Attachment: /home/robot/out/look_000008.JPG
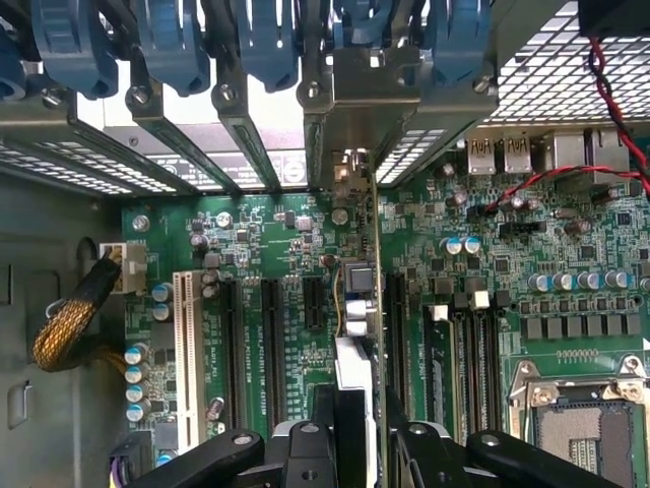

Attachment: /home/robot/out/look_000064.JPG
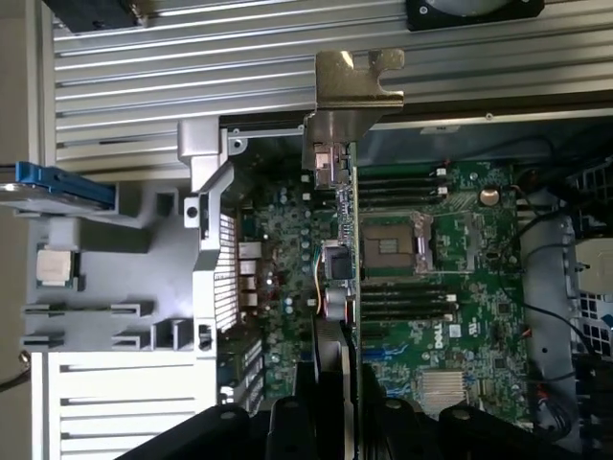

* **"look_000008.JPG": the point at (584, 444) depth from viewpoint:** 20.3 centimeters
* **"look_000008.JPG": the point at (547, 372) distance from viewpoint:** 20.4 centimeters
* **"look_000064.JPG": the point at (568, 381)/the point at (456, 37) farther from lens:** The point at (456, 37)
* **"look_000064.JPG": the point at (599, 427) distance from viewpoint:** 32.9 centimeters
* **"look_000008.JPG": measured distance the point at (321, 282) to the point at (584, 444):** 15.9 centimeters
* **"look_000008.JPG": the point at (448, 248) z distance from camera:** 19.9 centimeters
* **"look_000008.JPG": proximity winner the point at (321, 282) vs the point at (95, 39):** The point at (95, 39)
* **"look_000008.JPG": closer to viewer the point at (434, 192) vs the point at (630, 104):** The point at (630, 104)
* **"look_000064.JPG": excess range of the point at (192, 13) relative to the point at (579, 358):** 13.0 centimeters
